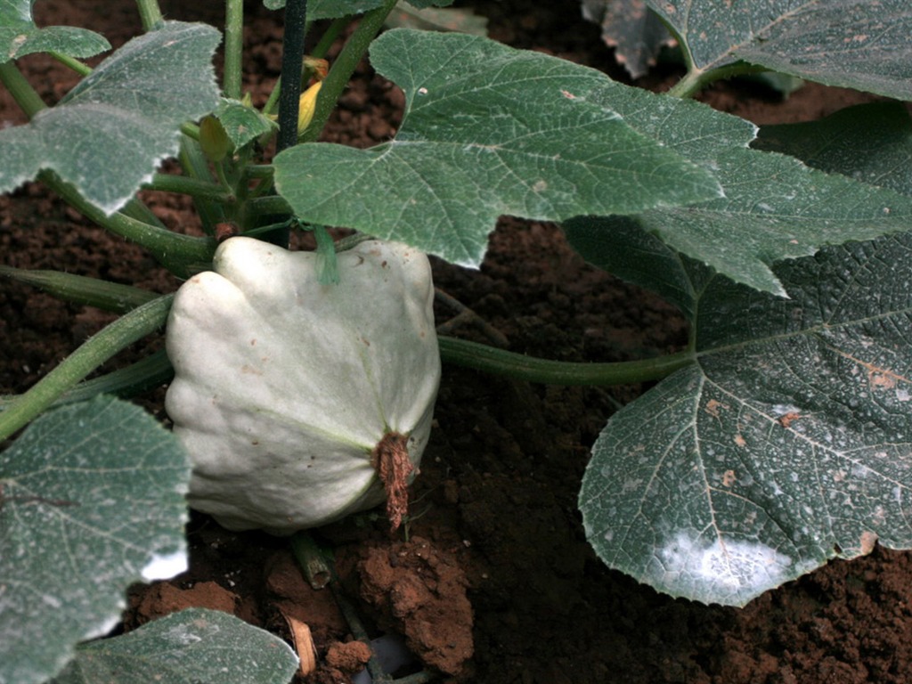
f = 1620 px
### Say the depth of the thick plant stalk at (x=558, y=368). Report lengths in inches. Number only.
31.4

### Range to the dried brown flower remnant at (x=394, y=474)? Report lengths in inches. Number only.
28.1

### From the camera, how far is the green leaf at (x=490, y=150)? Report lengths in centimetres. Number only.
68.8

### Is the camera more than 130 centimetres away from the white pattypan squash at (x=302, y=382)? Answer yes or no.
No

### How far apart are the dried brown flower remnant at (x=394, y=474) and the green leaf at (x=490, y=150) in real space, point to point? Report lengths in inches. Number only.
5.8

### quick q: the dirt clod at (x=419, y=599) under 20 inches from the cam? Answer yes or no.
No

